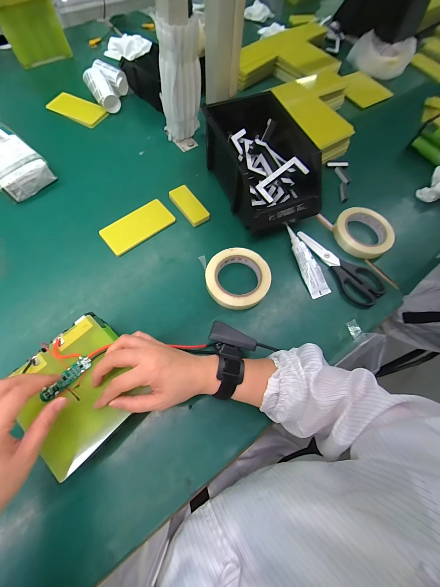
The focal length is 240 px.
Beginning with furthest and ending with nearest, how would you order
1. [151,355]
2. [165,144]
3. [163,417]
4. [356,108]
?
1. [356,108]
2. [165,144]
3. [163,417]
4. [151,355]

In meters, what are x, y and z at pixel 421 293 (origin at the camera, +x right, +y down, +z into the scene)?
(0.582, 0.000, 0.698)

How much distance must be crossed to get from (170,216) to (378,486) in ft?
1.628

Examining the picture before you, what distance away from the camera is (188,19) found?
1.357ft

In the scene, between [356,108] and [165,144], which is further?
[356,108]

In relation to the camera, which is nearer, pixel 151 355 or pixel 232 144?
pixel 151 355

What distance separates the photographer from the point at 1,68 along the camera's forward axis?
27.37 inches

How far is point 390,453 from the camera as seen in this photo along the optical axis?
0.762ft

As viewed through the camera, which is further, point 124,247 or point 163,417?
point 124,247

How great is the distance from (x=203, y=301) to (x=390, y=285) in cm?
35.1

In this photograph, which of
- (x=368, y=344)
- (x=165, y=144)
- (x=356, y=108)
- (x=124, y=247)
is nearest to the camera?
(x=368, y=344)

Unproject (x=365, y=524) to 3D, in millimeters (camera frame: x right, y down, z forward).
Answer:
(120, 191, 199)

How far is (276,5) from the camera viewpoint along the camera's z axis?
95.5 cm

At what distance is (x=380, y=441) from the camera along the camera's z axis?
0.245 meters

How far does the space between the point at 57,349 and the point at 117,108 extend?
0.616 metres

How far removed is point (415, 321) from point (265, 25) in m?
1.111

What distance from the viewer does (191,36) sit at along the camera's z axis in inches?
16.90

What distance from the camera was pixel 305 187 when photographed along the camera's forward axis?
1.561 ft

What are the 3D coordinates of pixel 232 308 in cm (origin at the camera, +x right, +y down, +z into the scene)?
(2.2, 2.6, 41.4)

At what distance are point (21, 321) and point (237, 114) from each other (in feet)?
1.948

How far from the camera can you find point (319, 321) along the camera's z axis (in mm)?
417

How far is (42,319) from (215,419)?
0.332 meters

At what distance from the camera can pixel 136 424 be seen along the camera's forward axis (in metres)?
0.349
